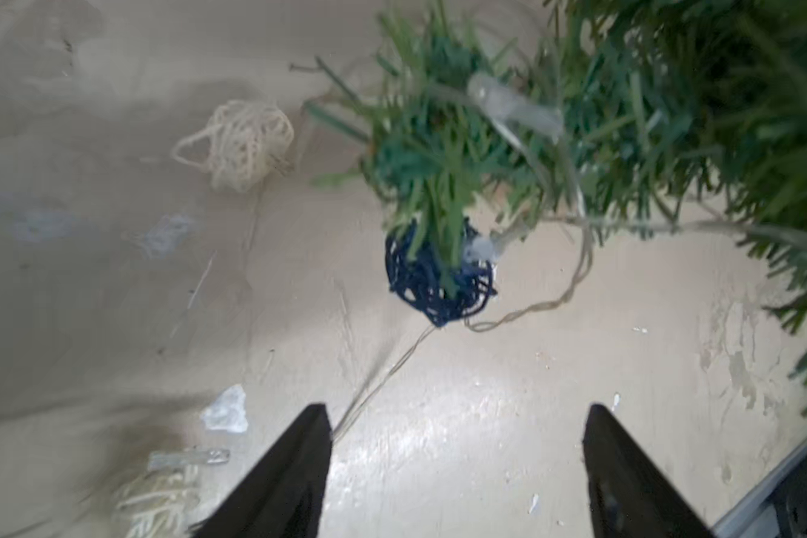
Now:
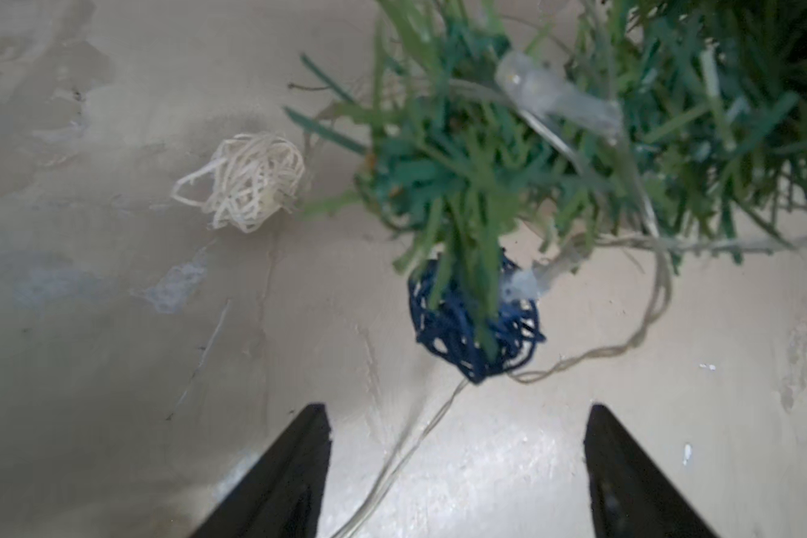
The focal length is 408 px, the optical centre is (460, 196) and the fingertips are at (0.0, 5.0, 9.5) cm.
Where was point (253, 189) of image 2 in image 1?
[248, 153]
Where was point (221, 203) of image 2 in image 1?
[218, 165]
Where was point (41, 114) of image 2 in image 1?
[33, 63]
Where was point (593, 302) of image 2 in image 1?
[534, 265]
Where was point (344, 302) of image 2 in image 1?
[322, 256]
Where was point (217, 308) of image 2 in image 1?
[205, 256]
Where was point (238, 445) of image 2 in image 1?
[223, 375]
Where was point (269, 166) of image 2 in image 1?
[262, 133]
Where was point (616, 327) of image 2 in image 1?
[552, 285]
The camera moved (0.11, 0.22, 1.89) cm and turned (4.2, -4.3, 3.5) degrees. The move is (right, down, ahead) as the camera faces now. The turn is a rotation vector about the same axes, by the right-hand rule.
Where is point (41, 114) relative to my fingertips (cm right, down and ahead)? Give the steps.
Same point in image 1: (33, 63)
Lens distortion: small
Without the rotation = (33, 63) rotated by (-4.2, 4.3, -3.5) degrees = (94, 126)
Shift in x = 94 - 41 = 53 px
Pixels from centre = 94 - 460 = -366 px
Depth = (focal length × move right - pixels from centre × move ahead) / shift = (408 × 0.11 - (-366) × 1.89) / 53 = (44.88 - (-691.74)) / 53 = 736.62 / 53 = 13.9 cm
Right of the camera ≈ -14.3 cm
Down from the camera ≈ -2.6 cm
From the fingertips = (right, down, depth) - fingertips = (-14.3, -2.6, 13.9) - (0.0, 5.0, 9.5) = (-14.3, -7.6, 4.4) cm
Would the fingertips close on that exact spot? no
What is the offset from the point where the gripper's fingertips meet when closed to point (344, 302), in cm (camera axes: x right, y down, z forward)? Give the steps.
Same point in image 1: (322, 256)
Lens distortion: small
Without the rotation = (322, 256) rotated by (-4.2, 4.3, -3.5) degrees = (358, 293)
Shift in x = 358 - 344 = 14 px
Pixels from centre = 358 - 460 = -102 px
Depth = (focal length × move right - pixels from centre × move ahead) / shift = (408 × 0.11 - (-102) × 1.89) / 14 = (44.88 - (-192.78)) / 14 = 237.66 / 14 = 17.0 cm
Right of the camera ≈ -4.8 cm
Down from the camera ≈ 4.1 cm
From the fingertips = (right, down, depth) - fingertips = (-4.8, 4.1, 17.0) - (0.0, 5.0, 9.5) = (-4.8, -0.9, 7.5) cm
Would the fingertips close on that exact spot? no
